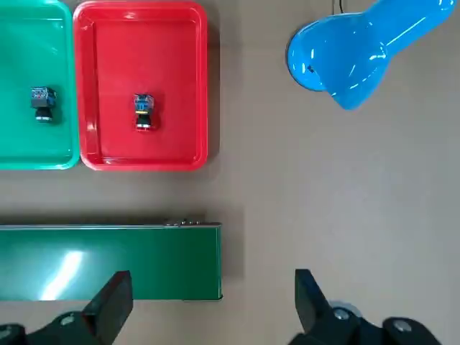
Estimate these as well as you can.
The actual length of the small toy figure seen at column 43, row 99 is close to 7 cm.
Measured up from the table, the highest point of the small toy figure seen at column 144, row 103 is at 4 cm.
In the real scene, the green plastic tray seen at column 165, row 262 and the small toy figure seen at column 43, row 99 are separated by 41 cm, point to point.
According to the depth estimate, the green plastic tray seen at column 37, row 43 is 57 cm from the camera.
